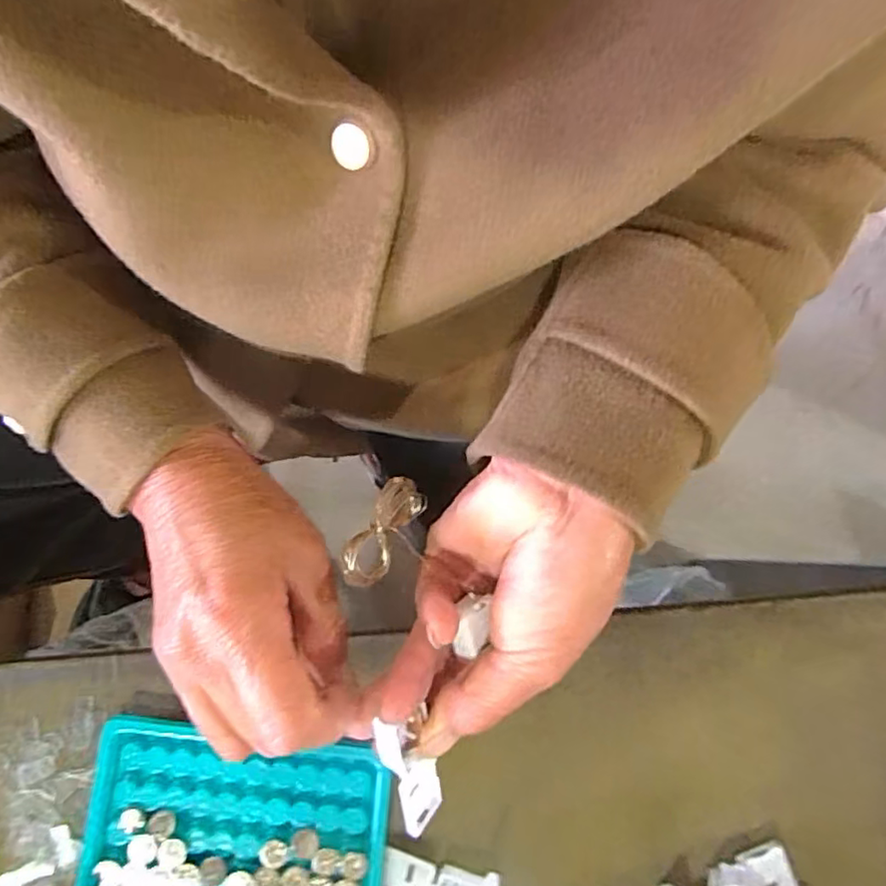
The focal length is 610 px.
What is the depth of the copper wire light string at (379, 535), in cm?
26.0
